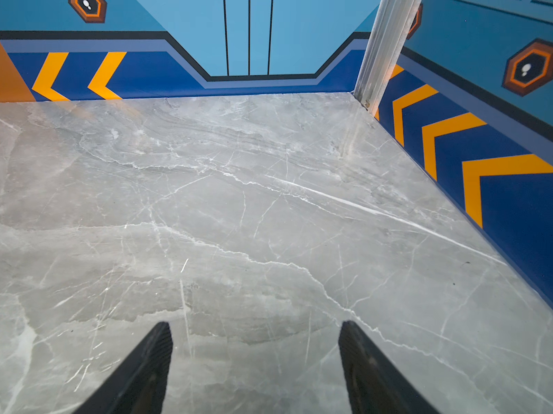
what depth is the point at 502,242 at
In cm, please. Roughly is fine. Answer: 29 centimeters
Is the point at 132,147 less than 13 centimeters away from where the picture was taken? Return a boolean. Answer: False
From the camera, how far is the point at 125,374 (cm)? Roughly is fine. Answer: 6 centimeters
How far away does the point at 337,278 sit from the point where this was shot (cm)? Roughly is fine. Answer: 20 centimeters
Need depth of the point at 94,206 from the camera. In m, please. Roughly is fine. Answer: 0.22 meters
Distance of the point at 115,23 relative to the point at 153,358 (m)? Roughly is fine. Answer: 0.44 meters
